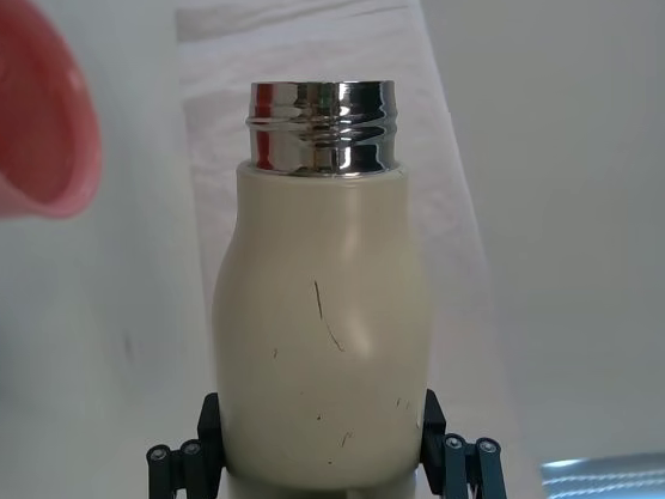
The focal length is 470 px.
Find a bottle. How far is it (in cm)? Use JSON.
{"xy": [323, 317], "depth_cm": 12.2}
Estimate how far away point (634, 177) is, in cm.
70.0
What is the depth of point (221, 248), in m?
0.571
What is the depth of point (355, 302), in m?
0.122
